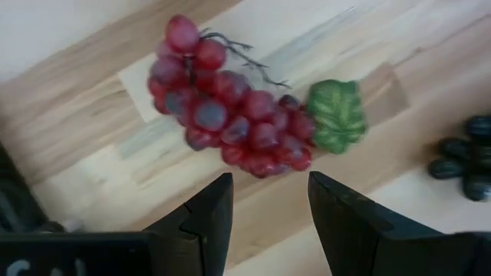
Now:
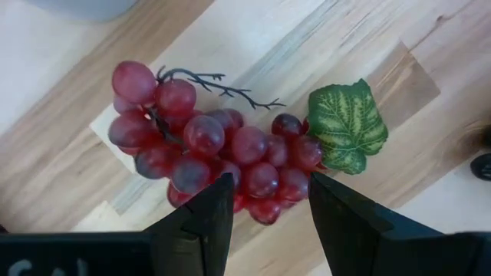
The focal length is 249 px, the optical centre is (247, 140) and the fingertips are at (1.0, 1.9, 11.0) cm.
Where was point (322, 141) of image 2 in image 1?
[315, 120]
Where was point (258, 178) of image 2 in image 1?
[261, 133]
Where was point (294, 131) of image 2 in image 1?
[294, 108]
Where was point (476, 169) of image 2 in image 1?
[430, 170]
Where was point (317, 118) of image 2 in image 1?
[314, 102]
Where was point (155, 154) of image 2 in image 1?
[184, 95]
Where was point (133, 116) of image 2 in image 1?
[173, 60]
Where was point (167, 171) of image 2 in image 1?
[190, 111]
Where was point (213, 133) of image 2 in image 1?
[237, 86]
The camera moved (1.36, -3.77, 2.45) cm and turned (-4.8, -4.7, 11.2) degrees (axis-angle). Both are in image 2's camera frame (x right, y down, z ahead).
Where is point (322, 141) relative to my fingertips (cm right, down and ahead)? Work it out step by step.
Match in image 1: (315, 120)
Lens distortion: small
Corrected for the turn = (315, 120) rotated by (4.8, 4.7, -11.2) degrees = (331, 83)
Parallax in y = 83 - 141 = -58 px
Pixels from centre = 83 - 140 = -57 px
Depth = (focal length * move down - pixels from centre * move ahead) / parallax = (249 * (-3.77) - (-57) * 2.45) / (-58) = (-938.73 - (-139.65)) / (-58) = -799.08 / (-58) = 13.8 cm
Right of the camera = (x - centre x) * depth / focal length = (322 - 247) * 13.8 / 249 = 4.2 cm
Down from the camera = (y - centre y) * depth / focal length = (141 - 140) * 13.8 / 249 = 0.1 cm
From the fingertips = (right, down, depth) - fingertips = (4.2, 0.1, 13.8) - (1.0, 1.9, 11.0) = (3.2, -1.8, 2.8) cm
Would closing now pinch that exact spot? no
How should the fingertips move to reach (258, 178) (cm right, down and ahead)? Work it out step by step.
Match in image 1: (261, 133)
Lens distortion: small
Corrected for the turn = (261, 133) rotated by (4.8, 4.7, -11.2) degrees = (278, 107)
Parallax in y = 107 - 178 = -71 px
Pixels from centre = 107 - 140 = -33 px
Depth = (focal length * move down - pixels from centre * move ahead) / parallax = (249 * (-3.77) - (-33) * 2.45) / (-71) = (-938.73 - (-80.85)) / (-71) = -857.88 / (-71) = 12.1 cm
Right of the camera = (x - centre x) * depth / focal length = (258 - 247) * 12.1 / 249 = 0.5 cm
Down from the camera = (y - centre y) * depth / focal length = (178 - 140) * 12.1 / 249 = 1.8 cm
From the fingertips = (right, down, depth) - fingertips = (0.5, 1.8, 12.1) - (1.0, 1.9, 11.0) = (-0.5, -0.1, 1.1) cm
Would closing now pinch that exact spot? maybe
